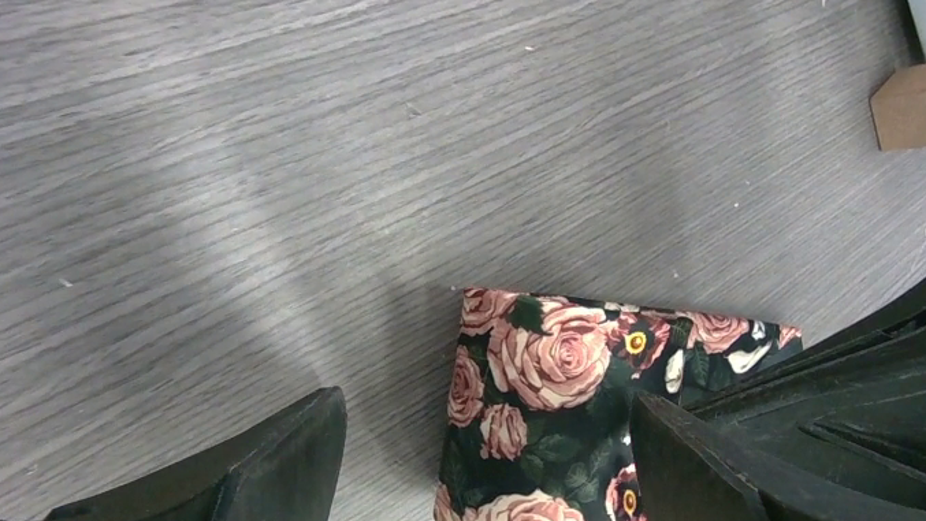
**Splitting the photo into two halves along a vertical line through the gripper, is the wooden cube at (x=923, y=101) found in the right or left part?**
right

**Which way, right or left, would I slide the gripper in a photo edit to move it away from the wooden cube at (x=923, y=101)?**
left

